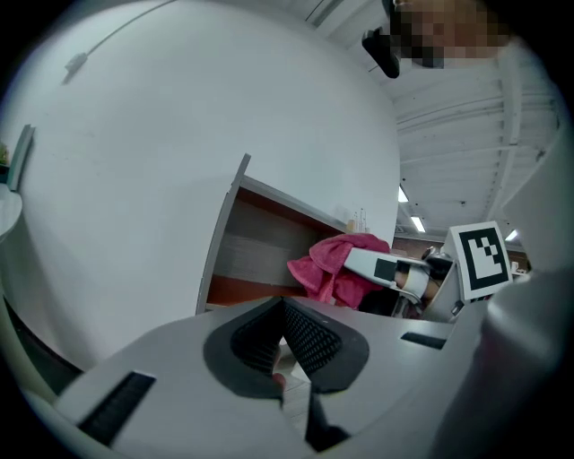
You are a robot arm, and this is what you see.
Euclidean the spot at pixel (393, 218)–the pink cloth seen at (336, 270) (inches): 36.0
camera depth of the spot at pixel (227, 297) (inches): 9.4
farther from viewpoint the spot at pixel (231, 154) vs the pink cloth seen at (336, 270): spot at pixel (231, 154)
